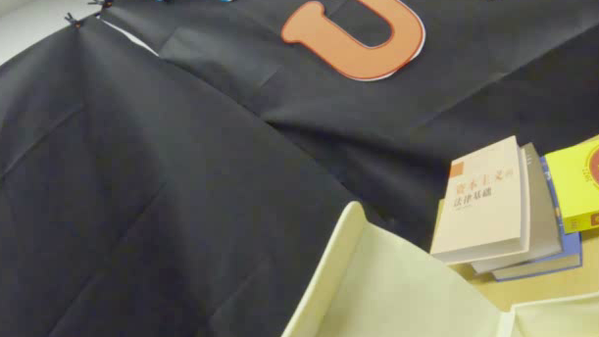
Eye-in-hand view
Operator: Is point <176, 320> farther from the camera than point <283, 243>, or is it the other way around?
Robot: point <283, 243>
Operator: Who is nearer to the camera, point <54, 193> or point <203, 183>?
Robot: point <54, 193>
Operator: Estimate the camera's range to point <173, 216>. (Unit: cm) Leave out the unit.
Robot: 81.1
